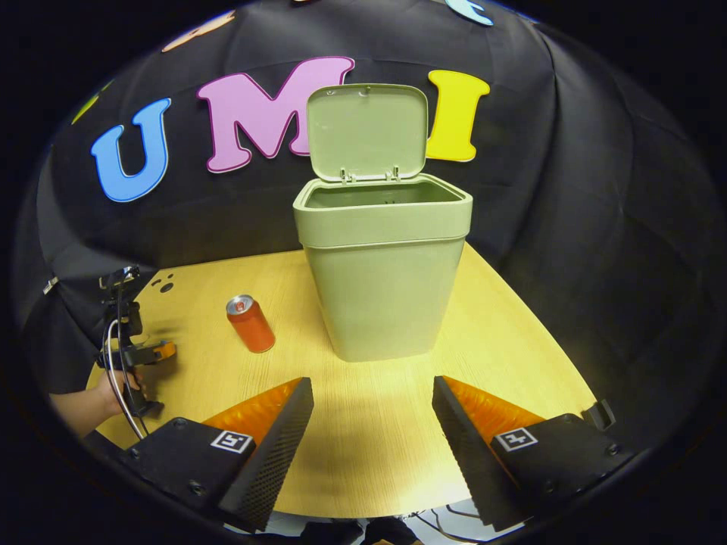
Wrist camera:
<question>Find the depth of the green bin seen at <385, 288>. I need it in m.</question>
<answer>0.284m, roughly.</answer>
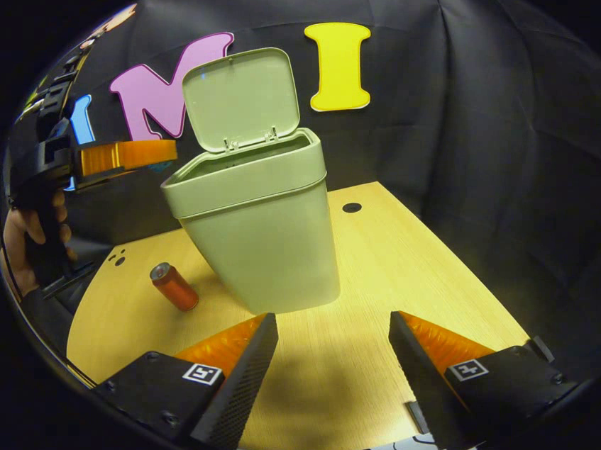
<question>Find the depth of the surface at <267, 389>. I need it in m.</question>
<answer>0.244m, roughly.</answer>
